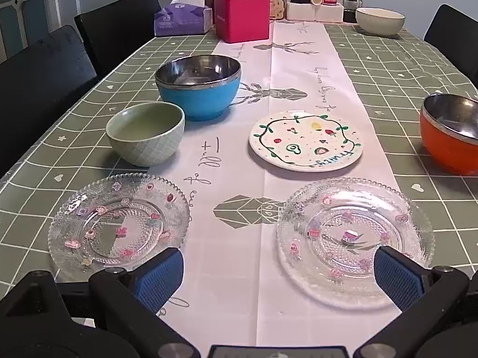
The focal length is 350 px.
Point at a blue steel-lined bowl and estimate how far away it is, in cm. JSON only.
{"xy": [198, 85], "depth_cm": 43.5}
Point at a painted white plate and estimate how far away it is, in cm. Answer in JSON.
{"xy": [305, 139], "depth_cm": 44.9}
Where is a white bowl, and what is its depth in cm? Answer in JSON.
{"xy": [380, 20], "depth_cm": 87.7}
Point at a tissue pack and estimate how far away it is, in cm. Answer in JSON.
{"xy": [182, 19], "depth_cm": 86.6}
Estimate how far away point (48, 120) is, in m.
0.510
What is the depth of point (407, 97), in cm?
59.1
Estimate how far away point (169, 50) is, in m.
0.786
